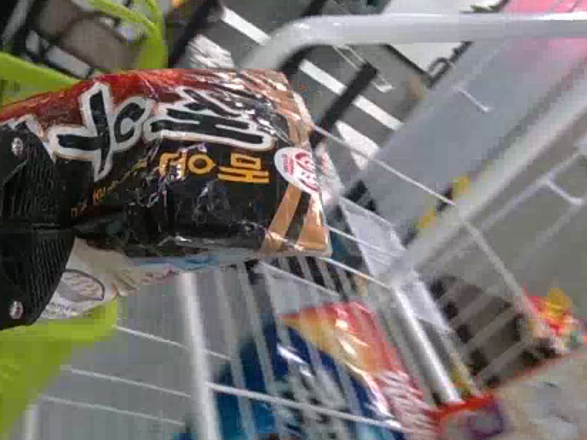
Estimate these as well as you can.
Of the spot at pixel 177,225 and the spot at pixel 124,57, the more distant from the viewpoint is the spot at pixel 124,57.
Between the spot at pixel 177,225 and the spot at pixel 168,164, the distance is 0.7 in.
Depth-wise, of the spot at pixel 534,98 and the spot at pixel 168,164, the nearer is the spot at pixel 168,164.
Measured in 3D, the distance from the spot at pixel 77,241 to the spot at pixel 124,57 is 75.2 in.
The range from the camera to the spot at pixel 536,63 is 74.9 in.
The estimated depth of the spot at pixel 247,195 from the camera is 6.1 in.
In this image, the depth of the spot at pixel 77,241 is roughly 6.4 in.
